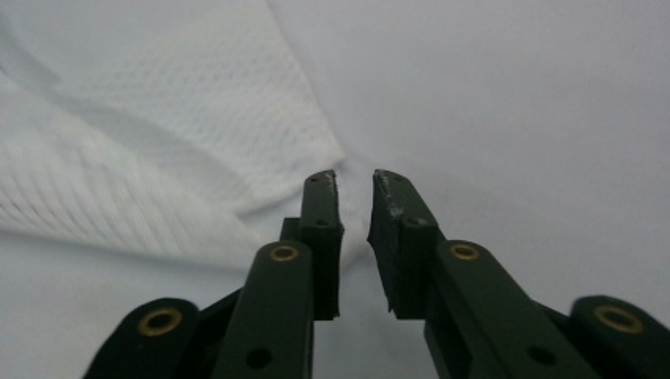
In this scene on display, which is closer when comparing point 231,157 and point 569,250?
point 569,250

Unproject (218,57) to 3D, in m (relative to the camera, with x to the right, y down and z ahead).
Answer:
(-0.063, -0.072, 0.186)

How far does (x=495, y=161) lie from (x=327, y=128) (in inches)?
2.77

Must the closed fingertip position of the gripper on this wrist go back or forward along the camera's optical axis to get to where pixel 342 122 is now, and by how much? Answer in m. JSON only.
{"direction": "forward", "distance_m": 0.042}

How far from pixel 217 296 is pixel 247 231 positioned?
0.090 ft

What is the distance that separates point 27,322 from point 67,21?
191 millimetres

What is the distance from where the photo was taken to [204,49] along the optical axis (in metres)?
0.190

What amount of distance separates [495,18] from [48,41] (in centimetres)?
26.6

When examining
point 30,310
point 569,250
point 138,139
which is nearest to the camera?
point 569,250

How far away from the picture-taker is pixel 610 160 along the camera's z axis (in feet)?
0.417

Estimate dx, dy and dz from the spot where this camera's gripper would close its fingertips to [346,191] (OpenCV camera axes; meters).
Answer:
(-0.004, -0.006, 0.020)

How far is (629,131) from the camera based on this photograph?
13.0 centimetres

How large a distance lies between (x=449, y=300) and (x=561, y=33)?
0.151 meters

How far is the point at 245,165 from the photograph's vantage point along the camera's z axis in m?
0.157

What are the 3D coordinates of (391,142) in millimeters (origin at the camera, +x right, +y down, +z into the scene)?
(24, -20, 146)

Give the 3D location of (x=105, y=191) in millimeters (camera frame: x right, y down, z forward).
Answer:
(-110, 1, 164)

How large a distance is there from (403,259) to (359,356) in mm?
55

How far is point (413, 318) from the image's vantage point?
7.9 cm

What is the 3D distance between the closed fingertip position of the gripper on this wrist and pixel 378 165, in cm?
3.6

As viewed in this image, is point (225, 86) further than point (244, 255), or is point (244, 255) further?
point (225, 86)

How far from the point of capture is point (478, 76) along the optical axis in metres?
0.153

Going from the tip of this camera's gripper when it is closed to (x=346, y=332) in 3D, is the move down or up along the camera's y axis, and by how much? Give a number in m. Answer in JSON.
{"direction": "down", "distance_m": 0.043}

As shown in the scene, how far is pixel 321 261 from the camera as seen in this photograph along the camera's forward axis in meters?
0.078

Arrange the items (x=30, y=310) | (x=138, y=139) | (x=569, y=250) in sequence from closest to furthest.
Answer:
(x=569, y=250)
(x=30, y=310)
(x=138, y=139)

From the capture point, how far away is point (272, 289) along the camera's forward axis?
0.207 ft

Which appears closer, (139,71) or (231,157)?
(231,157)

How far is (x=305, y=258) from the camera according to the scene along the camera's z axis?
7.2 centimetres
